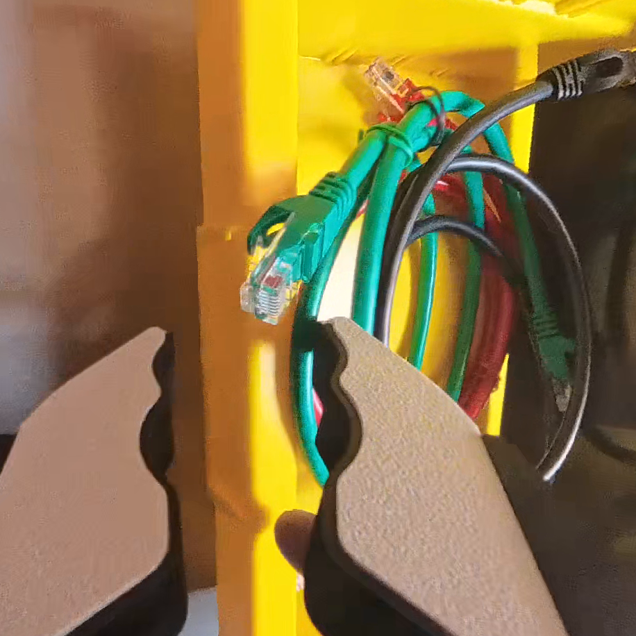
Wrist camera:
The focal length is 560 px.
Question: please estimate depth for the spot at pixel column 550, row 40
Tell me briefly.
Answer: The camera sees the spot at pixel column 550, row 40 at a depth of 0.194 m.

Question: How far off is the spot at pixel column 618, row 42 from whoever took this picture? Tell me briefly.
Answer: The spot at pixel column 618, row 42 lies at roughly 0.203 m from the camera.

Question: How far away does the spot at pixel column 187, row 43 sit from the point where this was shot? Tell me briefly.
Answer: The camera is separated from the spot at pixel column 187, row 43 by 0.170 m.

